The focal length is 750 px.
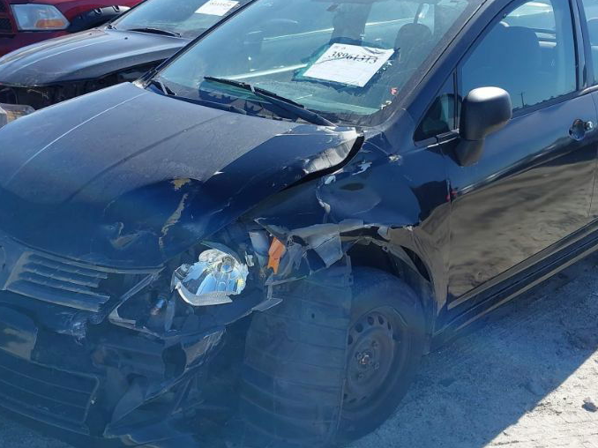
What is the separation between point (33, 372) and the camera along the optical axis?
8.13 feet

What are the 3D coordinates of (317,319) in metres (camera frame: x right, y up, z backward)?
(0.07, -0.33, -2.63)

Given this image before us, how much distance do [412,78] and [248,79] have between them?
83cm

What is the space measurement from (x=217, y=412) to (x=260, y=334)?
0.30 meters

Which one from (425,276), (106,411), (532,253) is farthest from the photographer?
(532,253)

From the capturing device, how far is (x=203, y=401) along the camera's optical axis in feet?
8.23

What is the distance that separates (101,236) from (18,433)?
1.05 metres

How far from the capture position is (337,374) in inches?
105

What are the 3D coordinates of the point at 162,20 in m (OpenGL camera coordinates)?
(-1.20, 1.79, -6.59)

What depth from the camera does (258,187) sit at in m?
2.61

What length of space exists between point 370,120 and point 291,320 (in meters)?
0.92

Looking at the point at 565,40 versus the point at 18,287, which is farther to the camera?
the point at 565,40

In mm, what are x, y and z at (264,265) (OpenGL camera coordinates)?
(-118, -139, -2554)

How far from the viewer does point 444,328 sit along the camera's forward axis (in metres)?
3.29

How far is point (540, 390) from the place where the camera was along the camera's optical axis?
139 inches

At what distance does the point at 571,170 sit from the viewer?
3786mm

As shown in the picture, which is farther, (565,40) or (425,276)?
(565,40)

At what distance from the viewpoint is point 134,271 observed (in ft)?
8.02

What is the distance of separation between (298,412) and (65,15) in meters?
5.99

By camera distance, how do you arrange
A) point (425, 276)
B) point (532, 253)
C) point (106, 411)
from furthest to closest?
1. point (532, 253)
2. point (425, 276)
3. point (106, 411)

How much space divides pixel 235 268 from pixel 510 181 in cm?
149

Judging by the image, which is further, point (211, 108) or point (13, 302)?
point (211, 108)

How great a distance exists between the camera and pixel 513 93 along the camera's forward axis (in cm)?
349
